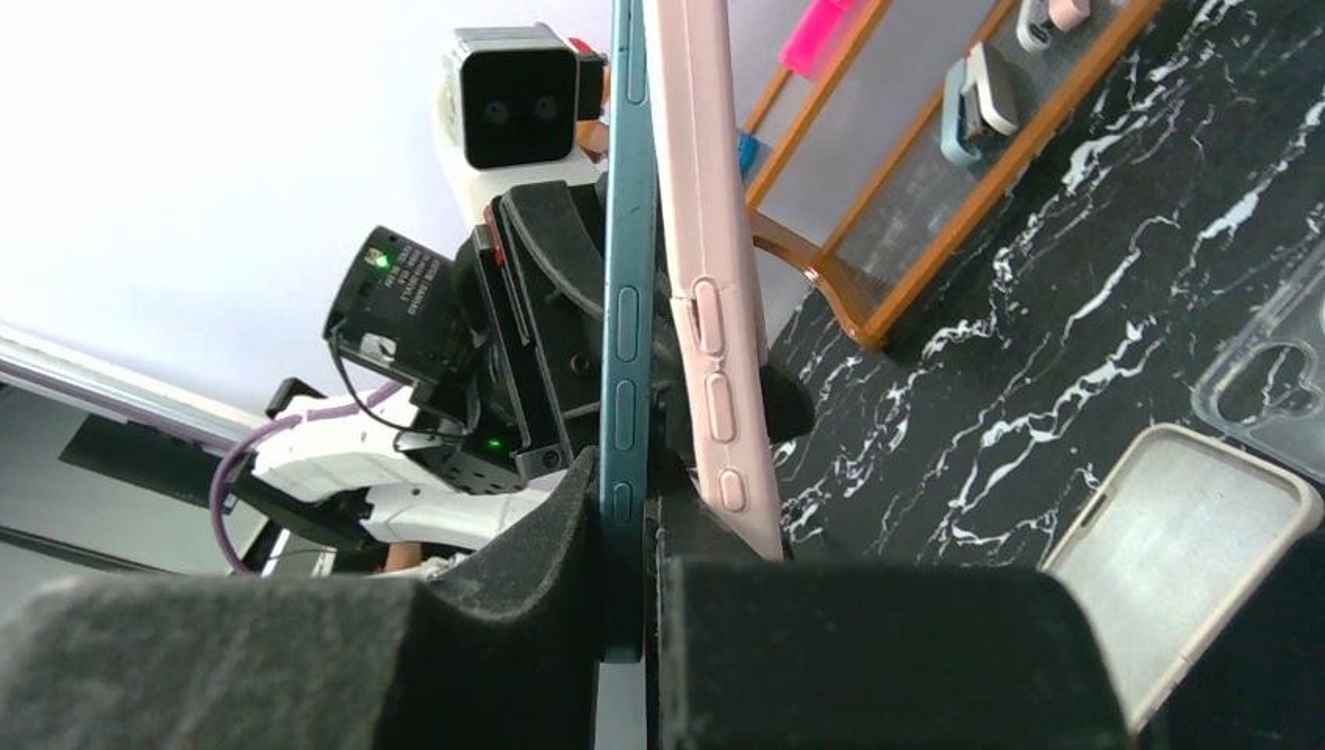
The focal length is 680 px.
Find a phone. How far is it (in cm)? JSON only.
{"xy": [705, 219], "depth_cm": 10.3}
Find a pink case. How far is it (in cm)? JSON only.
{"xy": [802, 55], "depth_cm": 52.4}
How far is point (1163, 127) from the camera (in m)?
0.393
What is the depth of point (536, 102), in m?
0.239
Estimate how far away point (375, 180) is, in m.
0.676
